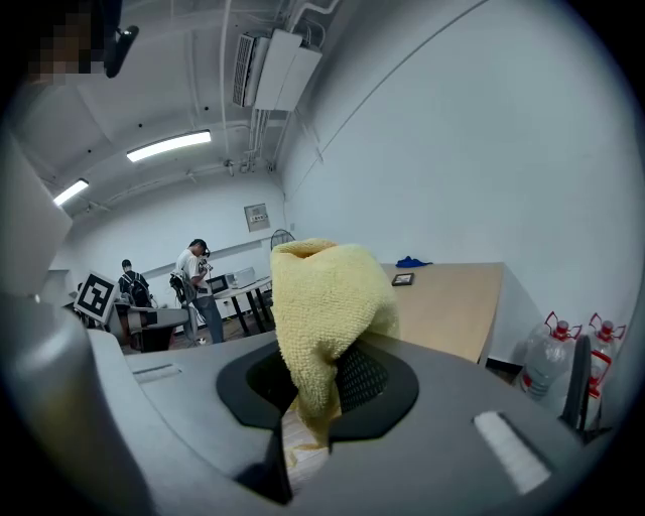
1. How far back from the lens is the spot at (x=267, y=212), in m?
3.29 meters.
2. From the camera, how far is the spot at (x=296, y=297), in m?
0.07 meters.
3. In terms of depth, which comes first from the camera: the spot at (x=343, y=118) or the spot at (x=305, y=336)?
The spot at (x=305, y=336).
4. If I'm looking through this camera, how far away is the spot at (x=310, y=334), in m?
0.06 meters.
